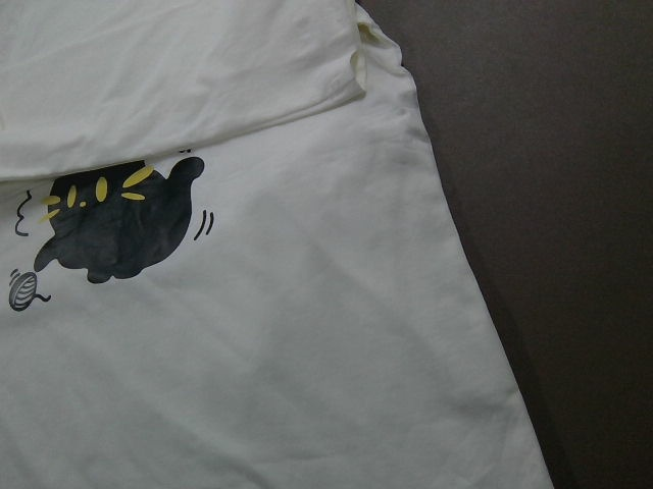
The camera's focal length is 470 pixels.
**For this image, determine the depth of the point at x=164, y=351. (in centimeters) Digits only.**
30.6

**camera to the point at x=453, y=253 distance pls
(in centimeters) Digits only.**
25.7

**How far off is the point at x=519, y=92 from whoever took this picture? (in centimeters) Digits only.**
26.8

